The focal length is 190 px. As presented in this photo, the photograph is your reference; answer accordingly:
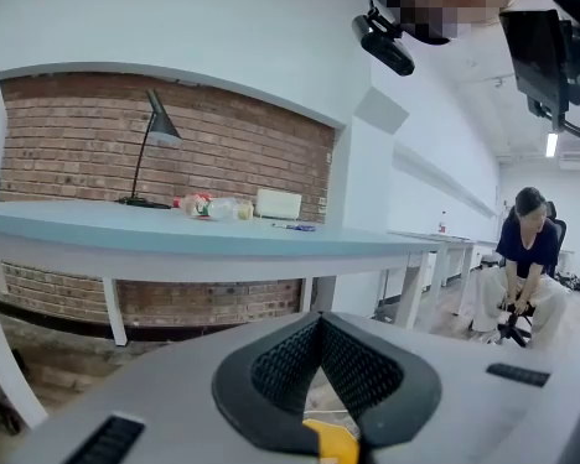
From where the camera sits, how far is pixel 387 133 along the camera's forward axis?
1.103 m

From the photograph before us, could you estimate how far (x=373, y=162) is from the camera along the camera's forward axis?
1083mm

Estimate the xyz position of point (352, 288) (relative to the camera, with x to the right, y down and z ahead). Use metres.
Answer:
(0.390, 0.370, 1.124)

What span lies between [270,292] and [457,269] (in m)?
3.303

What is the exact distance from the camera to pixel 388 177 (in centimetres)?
114.2

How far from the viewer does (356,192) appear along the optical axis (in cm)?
106.0

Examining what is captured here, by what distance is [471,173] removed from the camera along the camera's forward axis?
78.03 inches

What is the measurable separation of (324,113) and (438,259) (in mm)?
1160

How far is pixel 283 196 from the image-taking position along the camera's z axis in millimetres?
861

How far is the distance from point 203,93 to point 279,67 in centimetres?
43.5

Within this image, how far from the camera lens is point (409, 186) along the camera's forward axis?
154.0 cm

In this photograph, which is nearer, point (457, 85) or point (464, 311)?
point (464, 311)

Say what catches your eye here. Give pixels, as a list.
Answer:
- blue-grey tabletop (112,232)
- desk lamp (155,119)
- bin (336,453)
- person (527,267)

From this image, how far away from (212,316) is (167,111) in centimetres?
111.5

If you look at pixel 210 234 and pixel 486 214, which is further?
pixel 486 214

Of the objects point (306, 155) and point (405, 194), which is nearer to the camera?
point (306, 155)

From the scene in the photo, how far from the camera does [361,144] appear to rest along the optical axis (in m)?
1.032

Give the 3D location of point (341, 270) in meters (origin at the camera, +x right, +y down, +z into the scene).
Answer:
(0.098, 0.076, 0.351)
